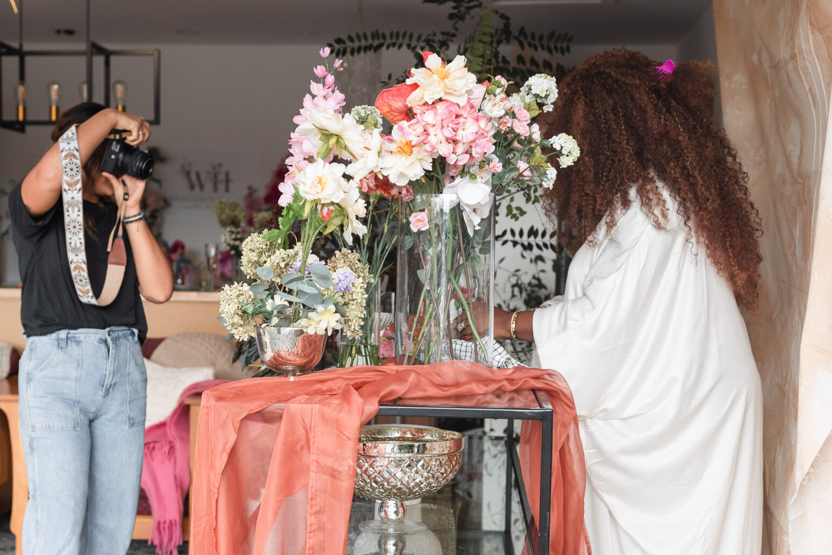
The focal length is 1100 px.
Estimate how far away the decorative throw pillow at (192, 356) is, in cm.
444.5
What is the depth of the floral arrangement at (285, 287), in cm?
184.6
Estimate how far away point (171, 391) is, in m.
4.227
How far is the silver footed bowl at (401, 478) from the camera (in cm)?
183.2
